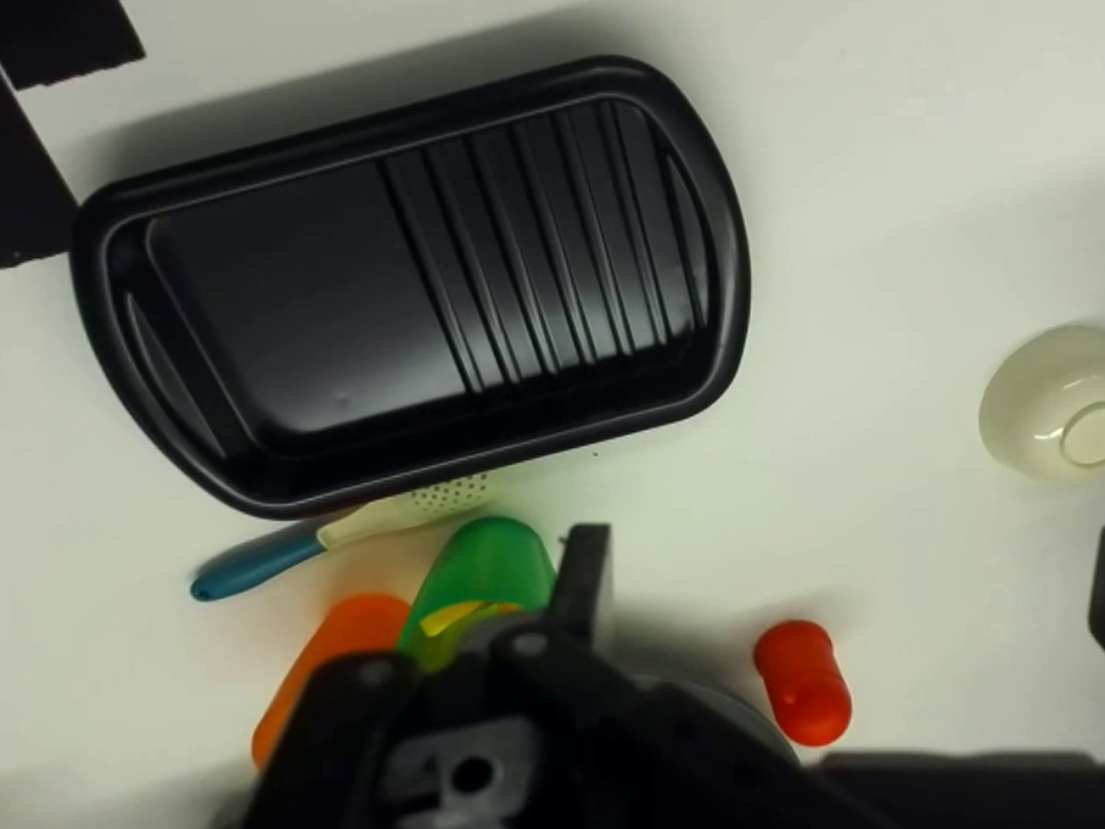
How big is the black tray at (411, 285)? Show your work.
True size ~ 25.8 cm
Opposite edges: (105, 375), (741, 212)
Size in the image = sqrt((741 - 105)**2 + (375 - 212)**2) = 657 px
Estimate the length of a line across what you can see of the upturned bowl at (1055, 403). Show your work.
True size ~ 7.0 cm
Opposite edges: (1030, 339), (1093, 471)
Size in the image = sqrt((1093 - 1030)**2 + (471 - 339)**2) = 146 px
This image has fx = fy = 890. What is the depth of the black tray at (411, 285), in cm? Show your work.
Distance = focal length * true size / size in the image = 890 * 25.8 / 657 = 34.9 cm
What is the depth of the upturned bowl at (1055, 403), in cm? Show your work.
Distance = focal length * true size / size in the image = 890 * 7.0 / 146 = 42.7 cm
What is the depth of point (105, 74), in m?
0.327
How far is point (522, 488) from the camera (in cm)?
43.5
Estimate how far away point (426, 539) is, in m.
0.445
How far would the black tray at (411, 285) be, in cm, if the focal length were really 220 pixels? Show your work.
Distance = focal length * true size / size in the image = 220 * 25.8 / 657 = 8.6 cm
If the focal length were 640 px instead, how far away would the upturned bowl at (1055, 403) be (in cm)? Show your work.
Distance = focal length * true size / size in the image = 640 * 7.0 / 146 = 30.7 cm
